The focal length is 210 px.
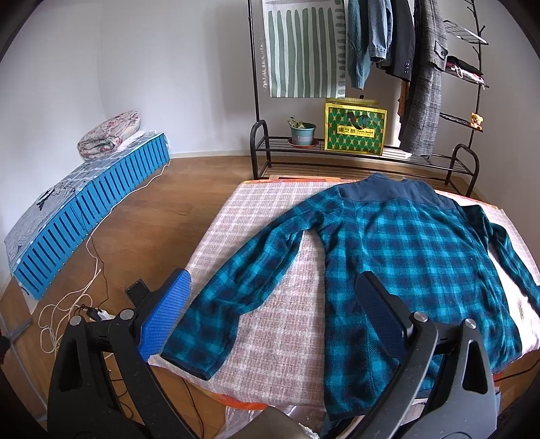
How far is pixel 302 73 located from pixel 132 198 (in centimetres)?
136.9

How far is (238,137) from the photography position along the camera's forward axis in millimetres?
1582

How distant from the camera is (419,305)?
278 mm

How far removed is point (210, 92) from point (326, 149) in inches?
41.52

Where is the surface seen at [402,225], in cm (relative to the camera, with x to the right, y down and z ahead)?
(32.2, 3.0, 44.0)

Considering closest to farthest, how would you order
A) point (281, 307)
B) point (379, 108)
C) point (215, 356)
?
point (215, 356) → point (281, 307) → point (379, 108)

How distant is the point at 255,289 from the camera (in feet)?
1.205

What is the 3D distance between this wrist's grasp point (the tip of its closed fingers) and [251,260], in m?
0.303

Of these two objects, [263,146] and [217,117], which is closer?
[263,146]

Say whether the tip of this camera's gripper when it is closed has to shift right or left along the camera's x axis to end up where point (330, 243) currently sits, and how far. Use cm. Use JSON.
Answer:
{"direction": "right", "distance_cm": 12.3}

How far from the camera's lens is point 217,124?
1544 mm

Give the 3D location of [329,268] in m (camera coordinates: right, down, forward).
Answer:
(0.108, 0.105, 0.375)

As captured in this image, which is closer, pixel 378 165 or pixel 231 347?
pixel 231 347

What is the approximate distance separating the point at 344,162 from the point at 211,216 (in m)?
0.972

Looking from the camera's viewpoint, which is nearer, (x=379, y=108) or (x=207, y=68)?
(x=379, y=108)

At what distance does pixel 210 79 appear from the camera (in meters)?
1.325

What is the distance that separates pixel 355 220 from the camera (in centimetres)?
46.8

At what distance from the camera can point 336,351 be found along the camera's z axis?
24.9cm

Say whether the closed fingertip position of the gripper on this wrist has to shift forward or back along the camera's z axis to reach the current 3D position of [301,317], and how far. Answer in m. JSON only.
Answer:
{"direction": "forward", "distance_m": 0.180}

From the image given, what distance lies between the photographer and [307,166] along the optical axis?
134.3cm

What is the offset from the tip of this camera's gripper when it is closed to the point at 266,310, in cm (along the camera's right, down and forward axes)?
(-0.9, 13.2, 19.7)

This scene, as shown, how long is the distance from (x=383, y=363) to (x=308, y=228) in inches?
13.06

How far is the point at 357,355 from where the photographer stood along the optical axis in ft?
0.779

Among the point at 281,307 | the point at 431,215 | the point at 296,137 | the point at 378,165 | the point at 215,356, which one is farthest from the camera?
the point at 378,165

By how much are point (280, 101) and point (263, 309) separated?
1.348 meters

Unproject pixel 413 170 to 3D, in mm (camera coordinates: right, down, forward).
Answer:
(1059, -319, 1274)

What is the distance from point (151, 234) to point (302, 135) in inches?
37.77
